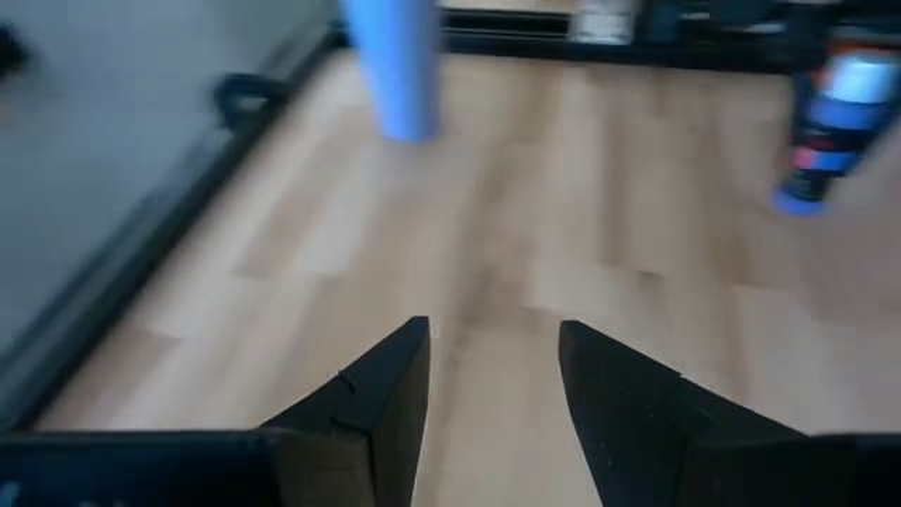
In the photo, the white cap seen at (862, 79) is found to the right of the gripper.
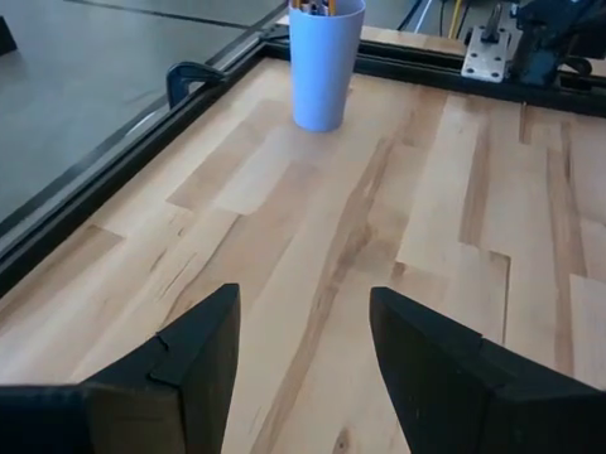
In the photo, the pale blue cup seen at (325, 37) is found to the right of the gripper.
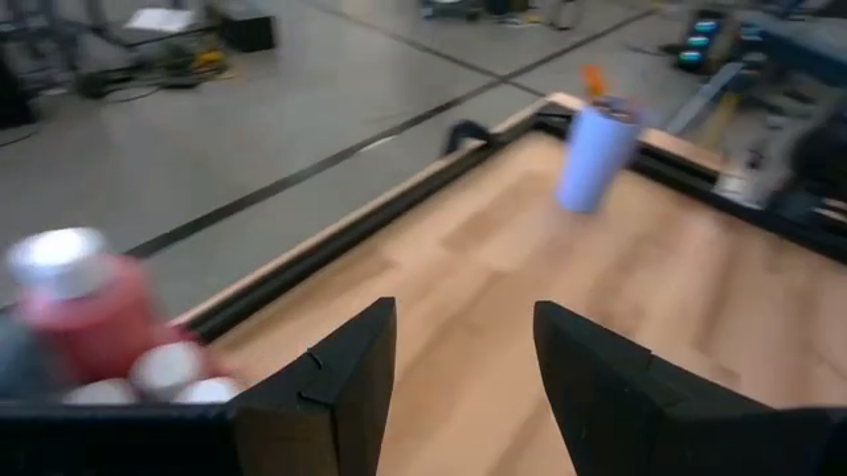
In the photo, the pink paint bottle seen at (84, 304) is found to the left of the gripper.
